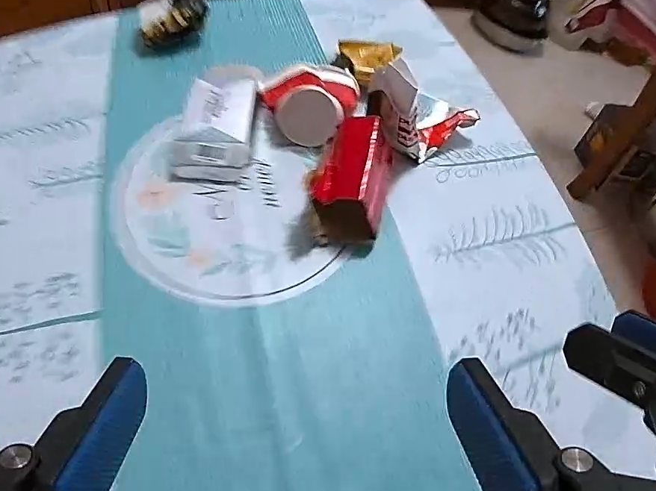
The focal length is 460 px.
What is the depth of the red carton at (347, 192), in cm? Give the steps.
Physical size ~ 9.7 cm
Opposite edges: (335, 241), (367, 116)
Apparent size = sqrt((367 - 335)**2 + (241 - 116)**2) = 129 px
Distance from the camera = focal length * physical size / apparent size = 460 * 9.7 / 129 = 34.6 cm
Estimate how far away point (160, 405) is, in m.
0.270
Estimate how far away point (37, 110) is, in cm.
40.1
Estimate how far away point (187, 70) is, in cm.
43.7
